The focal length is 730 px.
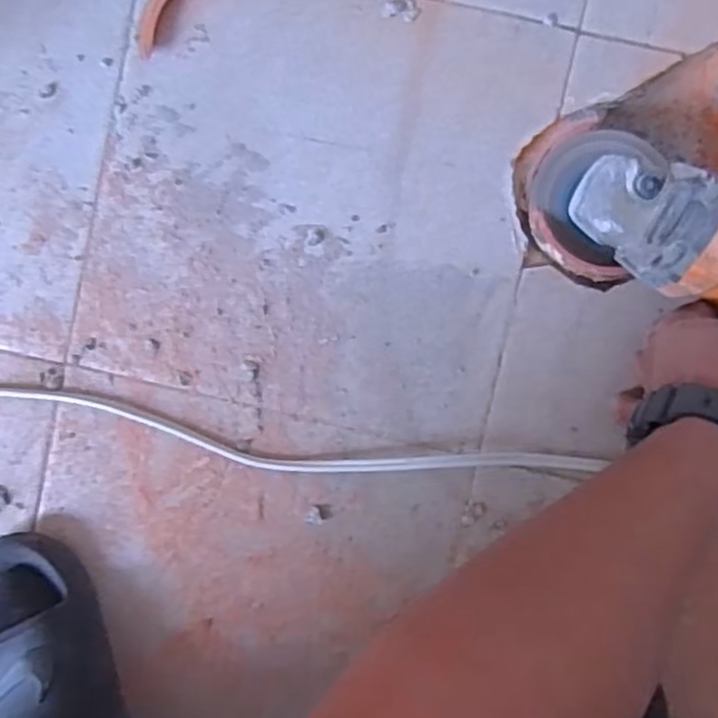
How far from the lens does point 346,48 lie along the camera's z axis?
482 mm

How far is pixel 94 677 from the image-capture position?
0.521 metres

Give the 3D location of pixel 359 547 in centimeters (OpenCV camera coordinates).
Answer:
(0.1, 13.3, 52.7)

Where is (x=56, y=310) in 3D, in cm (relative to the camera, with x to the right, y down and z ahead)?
(-21.5, -3.5, 51.6)

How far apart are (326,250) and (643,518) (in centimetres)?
28.0

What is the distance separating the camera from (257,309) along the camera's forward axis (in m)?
0.506

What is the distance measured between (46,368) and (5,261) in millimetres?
81

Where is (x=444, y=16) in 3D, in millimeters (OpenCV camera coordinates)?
(58, -233, 477)

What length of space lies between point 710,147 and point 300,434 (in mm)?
375

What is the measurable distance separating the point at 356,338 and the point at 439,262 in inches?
3.07

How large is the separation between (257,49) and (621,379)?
0.338 m

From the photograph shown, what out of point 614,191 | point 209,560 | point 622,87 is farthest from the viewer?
point 209,560

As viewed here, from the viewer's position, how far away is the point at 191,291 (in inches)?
19.96

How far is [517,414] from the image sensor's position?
51.0 centimetres

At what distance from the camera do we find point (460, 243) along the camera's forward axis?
1.628ft

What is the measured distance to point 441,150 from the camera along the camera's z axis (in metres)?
0.489

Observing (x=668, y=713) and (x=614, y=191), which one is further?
(x=668, y=713)

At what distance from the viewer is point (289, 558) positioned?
532 mm

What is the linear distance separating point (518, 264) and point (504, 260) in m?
0.010

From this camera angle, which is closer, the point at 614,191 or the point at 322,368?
the point at 614,191

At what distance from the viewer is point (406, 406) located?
0.509 meters

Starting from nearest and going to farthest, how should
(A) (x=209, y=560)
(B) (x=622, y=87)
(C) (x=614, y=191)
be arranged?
1. (C) (x=614, y=191)
2. (B) (x=622, y=87)
3. (A) (x=209, y=560)
